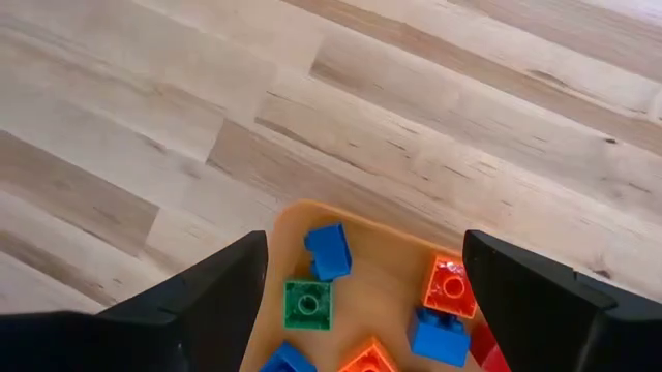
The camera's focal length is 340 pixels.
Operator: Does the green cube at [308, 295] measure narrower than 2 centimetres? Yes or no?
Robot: No.
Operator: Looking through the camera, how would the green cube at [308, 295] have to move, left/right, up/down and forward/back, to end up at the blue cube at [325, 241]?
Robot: Right 1.1 centimetres, then up 3.7 centimetres, then back 1.1 centimetres.
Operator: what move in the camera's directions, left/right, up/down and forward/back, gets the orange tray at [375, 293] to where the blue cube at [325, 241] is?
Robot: Left 3.5 centimetres, then up 4.2 centimetres, then back 2.8 centimetres.
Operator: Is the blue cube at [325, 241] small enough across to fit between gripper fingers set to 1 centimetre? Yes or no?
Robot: No.
